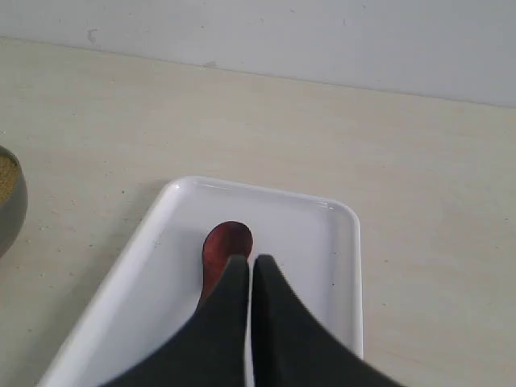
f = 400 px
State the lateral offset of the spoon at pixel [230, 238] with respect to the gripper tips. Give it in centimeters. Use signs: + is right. -2.1
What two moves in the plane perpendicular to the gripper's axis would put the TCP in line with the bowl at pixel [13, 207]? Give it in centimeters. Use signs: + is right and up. (-17.9, -5.4)
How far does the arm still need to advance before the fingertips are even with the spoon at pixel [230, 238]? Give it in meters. 0.206
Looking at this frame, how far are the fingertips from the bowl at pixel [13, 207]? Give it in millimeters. 255
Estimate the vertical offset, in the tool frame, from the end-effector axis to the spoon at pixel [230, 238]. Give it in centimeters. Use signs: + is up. -10.0
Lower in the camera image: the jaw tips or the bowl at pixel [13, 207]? the jaw tips
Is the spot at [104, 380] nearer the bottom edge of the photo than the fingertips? yes
